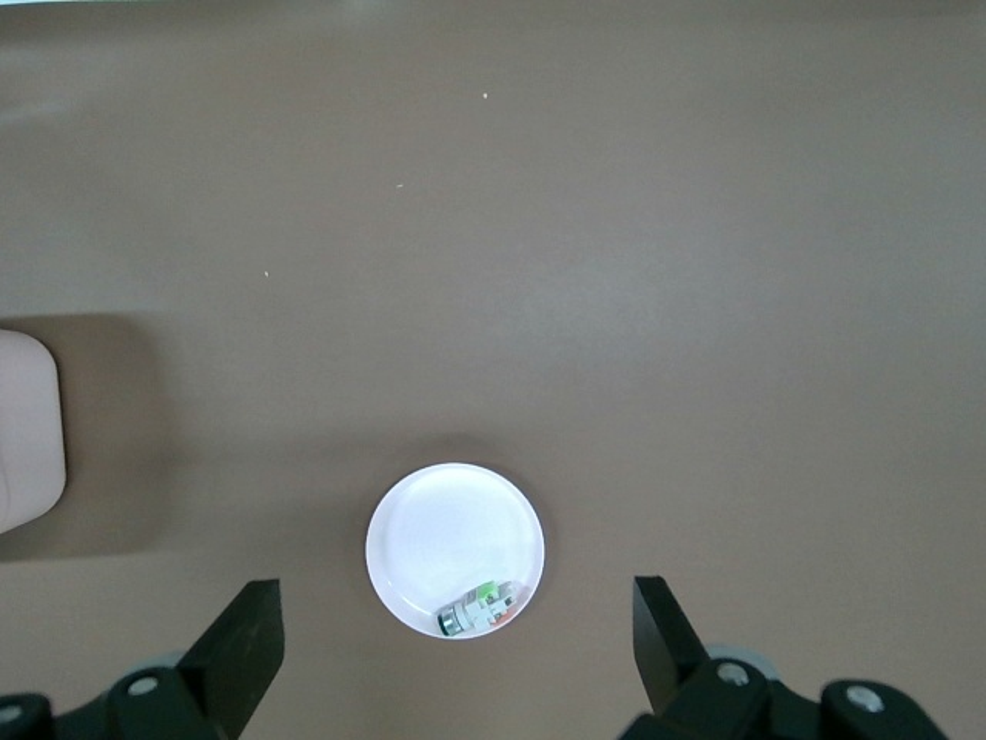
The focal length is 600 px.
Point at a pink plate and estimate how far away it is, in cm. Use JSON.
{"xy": [446, 534], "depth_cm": 62.6}
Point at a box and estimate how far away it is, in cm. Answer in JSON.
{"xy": [23, 423], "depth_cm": 56.3}
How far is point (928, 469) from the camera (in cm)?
62.3
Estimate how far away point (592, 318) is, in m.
0.622
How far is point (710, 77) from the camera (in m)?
0.612
